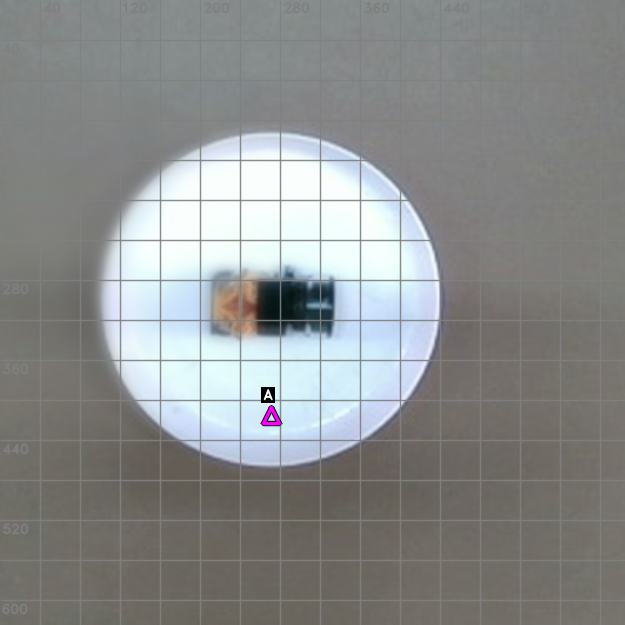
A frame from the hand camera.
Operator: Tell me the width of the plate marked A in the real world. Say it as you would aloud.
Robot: One hundred eighty-six millimetres.
